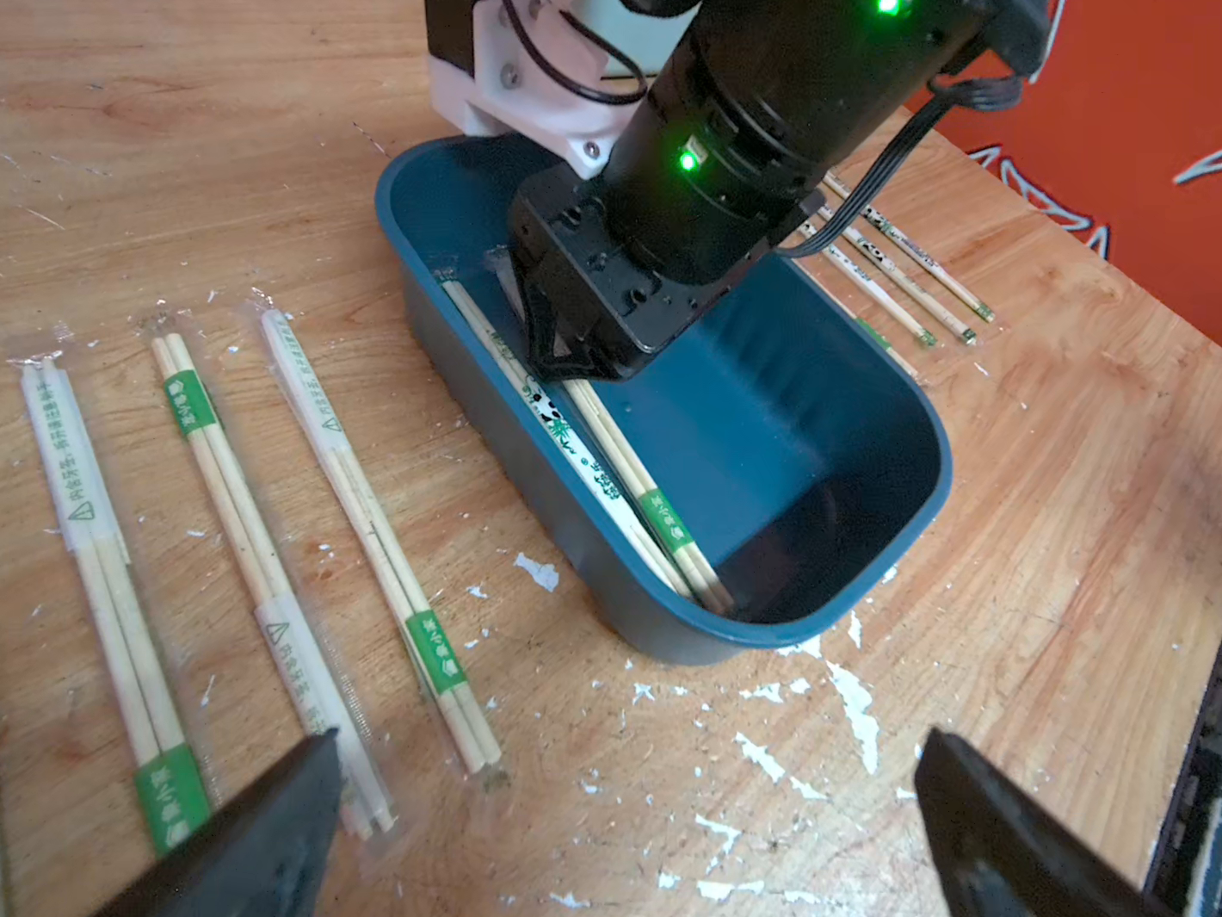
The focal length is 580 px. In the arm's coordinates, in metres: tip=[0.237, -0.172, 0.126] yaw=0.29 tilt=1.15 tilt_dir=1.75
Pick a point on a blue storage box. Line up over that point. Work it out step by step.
Blue storage box: pixel (789, 440)
Going straight down, the gripper lands at: (531, 838)
Offset right in the picture ≈ 0.116 m
Offset up in the picture ≈ 0.165 m
Picture right, in the arm's axes = (cos(yaw), sin(yaw)) = (cos(0.29), sin(0.29)) = (0.958, 0.286)
Picture up, in the arm's axes = (-sin(yaw), cos(yaw)) = (-0.286, 0.958)
Move = offset right × picture right + offset up × picture up = 0.116 × (0.958, 0.286) + 0.165 × (-0.286, 0.958) = (0.064, 0.191) m
Target = tip + move = (0.237, -0.172) + (0.064, 0.191) = (0.301, 0.019) m
Distance to move = √(0.064² + 0.191²) = 0.201 m
Lined up before the move (within 0.02 m)? 0.201 ≥ 0.02, so no
